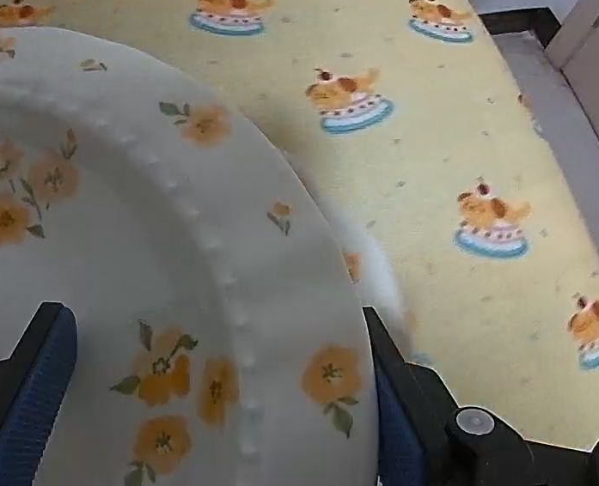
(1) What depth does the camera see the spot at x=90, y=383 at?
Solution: about 11.8cm
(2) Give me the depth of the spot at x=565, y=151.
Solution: about 112.9cm
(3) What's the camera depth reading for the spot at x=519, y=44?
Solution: about 120.2cm
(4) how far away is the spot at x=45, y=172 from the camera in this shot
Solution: about 12.0cm
